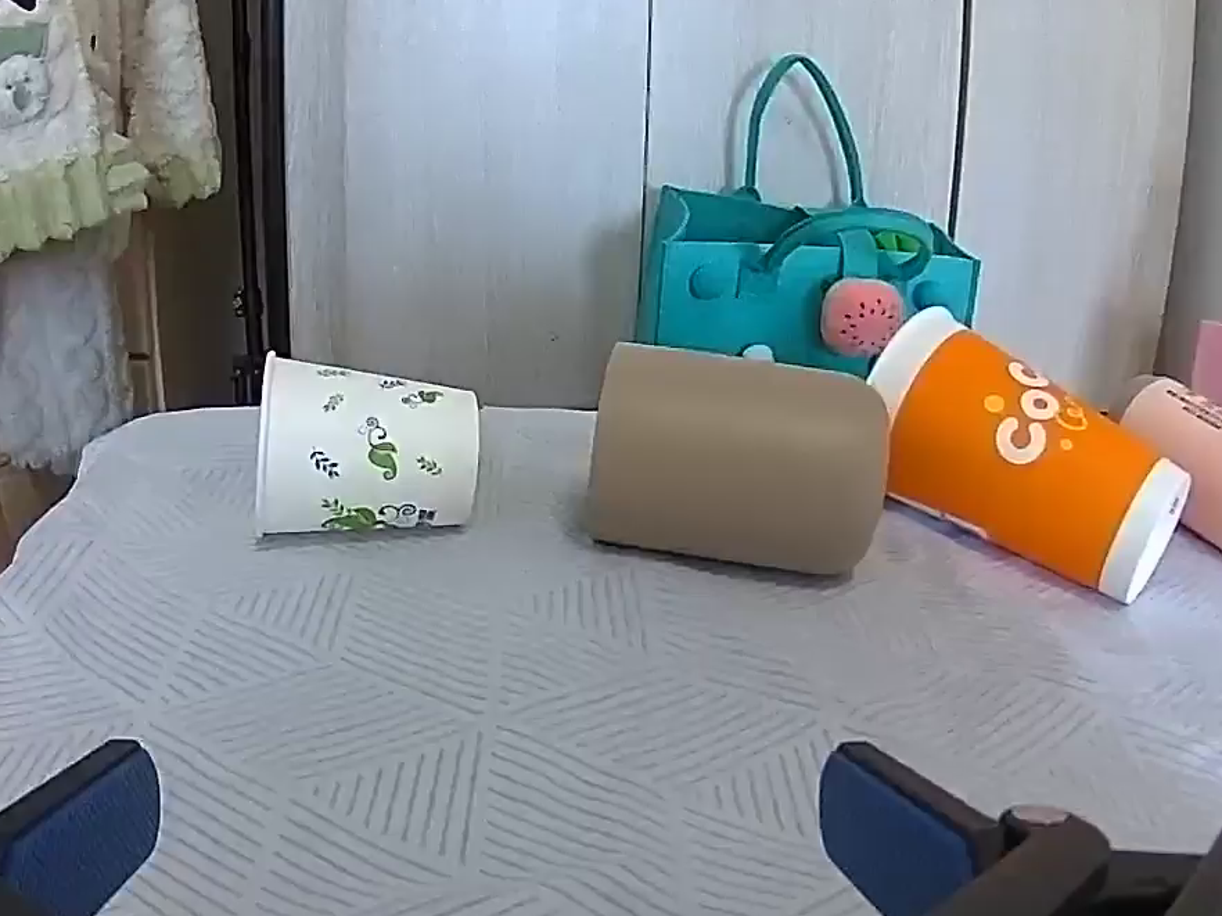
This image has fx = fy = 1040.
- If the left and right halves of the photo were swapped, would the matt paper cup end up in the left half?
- no
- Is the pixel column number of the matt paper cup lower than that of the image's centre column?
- yes
